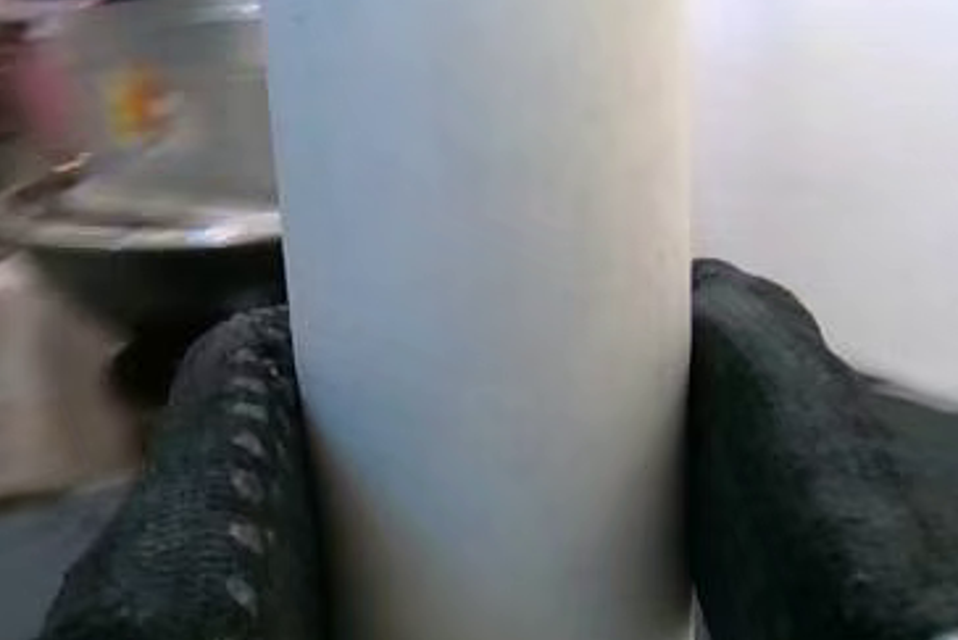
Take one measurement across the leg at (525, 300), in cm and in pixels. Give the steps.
Actual span ~ 2.9 cm
Opposite edges: (289, 307), (687, 296)
Span in pixels = sqrt((687 - 289)**2 + (307 - 296)**2) = 398 px
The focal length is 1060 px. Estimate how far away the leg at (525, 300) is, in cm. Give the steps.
Distance = focal length * actual span / span in pixels = 1060 * 2.9 / 398 = 7.7 cm
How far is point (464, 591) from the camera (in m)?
0.078
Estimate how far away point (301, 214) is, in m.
0.076
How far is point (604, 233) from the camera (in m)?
0.072
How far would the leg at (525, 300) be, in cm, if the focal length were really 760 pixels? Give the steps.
Distance = focal length * actual span / span in pixels = 760 * 2.9 / 398 = 5.5 cm
